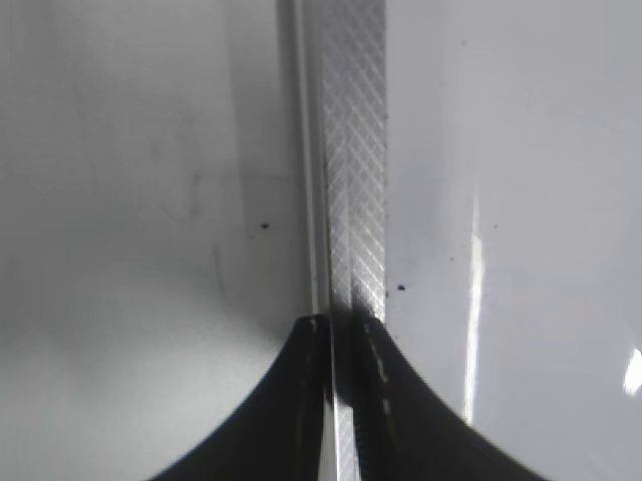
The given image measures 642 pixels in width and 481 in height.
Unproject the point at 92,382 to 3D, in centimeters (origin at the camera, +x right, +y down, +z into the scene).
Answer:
(-5.3, 3.7, 11.6)

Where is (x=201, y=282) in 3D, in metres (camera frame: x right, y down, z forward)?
(-0.028, 0.014, 0.116)

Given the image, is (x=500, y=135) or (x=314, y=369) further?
(x=500, y=135)

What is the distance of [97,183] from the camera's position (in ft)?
0.339

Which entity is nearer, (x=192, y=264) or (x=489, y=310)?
(x=192, y=264)

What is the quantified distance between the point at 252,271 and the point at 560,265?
0.290 ft

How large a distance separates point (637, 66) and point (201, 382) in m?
0.141

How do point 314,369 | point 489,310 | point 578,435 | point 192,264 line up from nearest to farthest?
point 314,369
point 192,264
point 489,310
point 578,435

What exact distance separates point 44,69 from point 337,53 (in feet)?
0.187

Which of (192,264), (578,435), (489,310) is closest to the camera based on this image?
(192,264)

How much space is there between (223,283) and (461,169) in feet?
0.215

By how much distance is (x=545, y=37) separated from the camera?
0.123 m

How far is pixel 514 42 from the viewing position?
12.1cm

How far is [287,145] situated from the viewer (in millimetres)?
112

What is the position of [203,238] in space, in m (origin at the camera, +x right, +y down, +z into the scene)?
(-0.027, 0.003, 0.113)

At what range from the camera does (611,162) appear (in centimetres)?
13.7

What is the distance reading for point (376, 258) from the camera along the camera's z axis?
117 mm

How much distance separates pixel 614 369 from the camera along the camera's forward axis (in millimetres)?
161

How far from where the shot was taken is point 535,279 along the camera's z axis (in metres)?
0.141

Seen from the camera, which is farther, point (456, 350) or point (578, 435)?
point (578, 435)

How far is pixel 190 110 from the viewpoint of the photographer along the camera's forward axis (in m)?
0.104

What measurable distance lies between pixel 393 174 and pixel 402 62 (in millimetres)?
26

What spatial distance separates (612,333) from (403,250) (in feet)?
0.267
